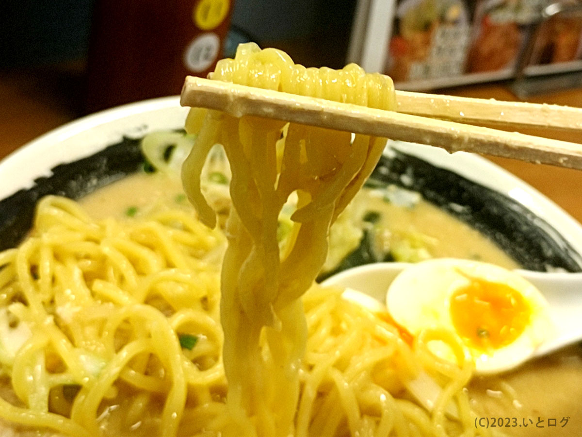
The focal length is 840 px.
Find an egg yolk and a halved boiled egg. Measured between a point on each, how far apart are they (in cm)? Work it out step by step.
Egg yolk: at (489, 314), depth ≈ 28.2 cm
Halved boiled egg: at (472, 310), depth ≈ 28.2 cm
Offset across the image ≈ 0.6 cm
Depth offset = 28.2 - 28.2 = 0.0 cm
Total distance = sqrt(offset across the image^2 + depth offset^2) = sqrt(0.6^2 + 0.0^2) = 0.6 cm
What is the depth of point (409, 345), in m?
0.271
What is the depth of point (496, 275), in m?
0.290
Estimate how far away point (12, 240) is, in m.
0.277
